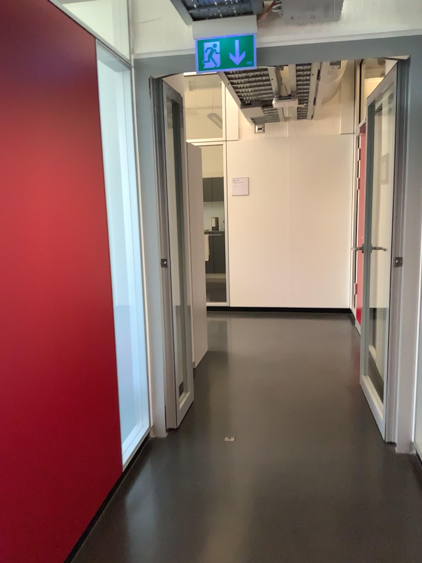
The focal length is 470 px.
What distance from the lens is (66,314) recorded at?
5.98 feet

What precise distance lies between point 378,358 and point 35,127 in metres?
2.17

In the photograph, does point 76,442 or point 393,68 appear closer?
point 76,442

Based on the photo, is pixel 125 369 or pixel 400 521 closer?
pixel 400 521

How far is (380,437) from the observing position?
2.76 meters

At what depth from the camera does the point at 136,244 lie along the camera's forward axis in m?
2.67

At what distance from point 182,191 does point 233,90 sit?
1.14 meters

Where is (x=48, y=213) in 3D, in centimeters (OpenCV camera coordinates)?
(-59, -24, 169)

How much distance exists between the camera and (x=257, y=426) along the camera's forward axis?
295cm

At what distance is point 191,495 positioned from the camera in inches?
89.9

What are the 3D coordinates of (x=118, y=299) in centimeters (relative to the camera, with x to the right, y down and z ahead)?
(-52, 11, 260)

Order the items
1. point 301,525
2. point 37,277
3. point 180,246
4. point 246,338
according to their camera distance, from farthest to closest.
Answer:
1. point 246,338
2. point 180,246
3. point 301,525
4. point 37,277

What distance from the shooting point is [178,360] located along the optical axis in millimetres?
3150

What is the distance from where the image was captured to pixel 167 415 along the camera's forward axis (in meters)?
2.93

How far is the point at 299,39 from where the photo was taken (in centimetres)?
234

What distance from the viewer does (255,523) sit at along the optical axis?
2074 millimetres

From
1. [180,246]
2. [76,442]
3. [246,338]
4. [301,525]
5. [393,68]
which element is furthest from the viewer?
[246,338]

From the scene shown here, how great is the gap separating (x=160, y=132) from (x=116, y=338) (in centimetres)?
122

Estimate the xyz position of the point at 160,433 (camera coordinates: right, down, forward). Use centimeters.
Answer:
(-31, 94, 287)

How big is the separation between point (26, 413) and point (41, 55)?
48.5 inches

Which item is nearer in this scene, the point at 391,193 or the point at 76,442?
the point at 76,442

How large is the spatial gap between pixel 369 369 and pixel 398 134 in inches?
56.1

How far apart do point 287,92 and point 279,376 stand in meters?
2.30
